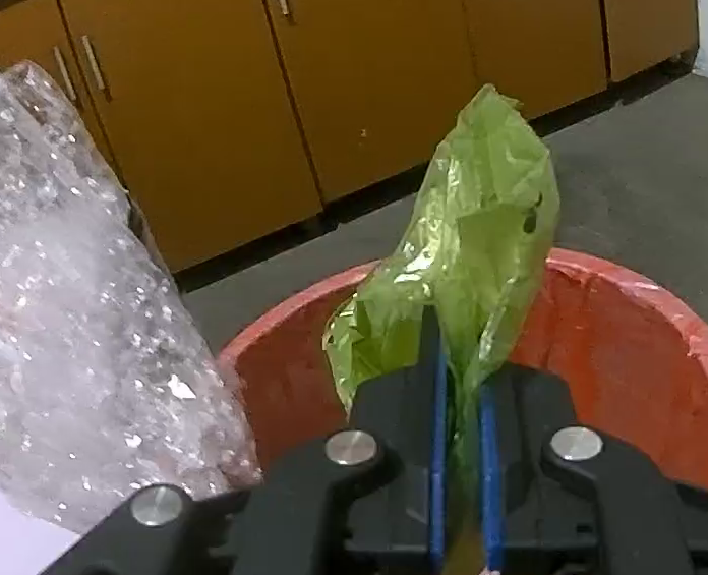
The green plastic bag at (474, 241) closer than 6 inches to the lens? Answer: Yes
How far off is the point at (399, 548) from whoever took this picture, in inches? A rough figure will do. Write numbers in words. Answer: Three inches
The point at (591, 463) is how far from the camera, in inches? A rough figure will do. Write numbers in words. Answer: Three inches
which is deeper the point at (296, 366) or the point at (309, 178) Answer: The point at (309, 178)
